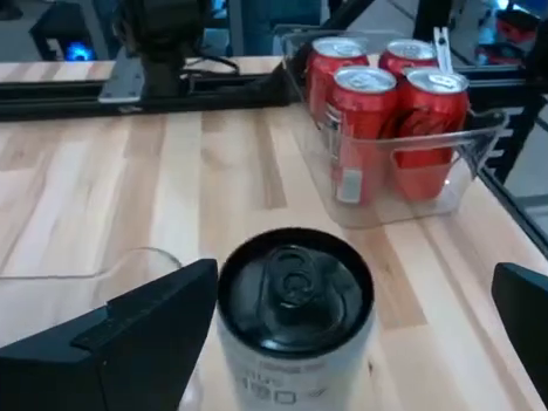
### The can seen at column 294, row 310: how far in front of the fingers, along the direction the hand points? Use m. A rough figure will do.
Approximately 0.01 meters.

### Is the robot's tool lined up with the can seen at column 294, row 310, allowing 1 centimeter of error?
no

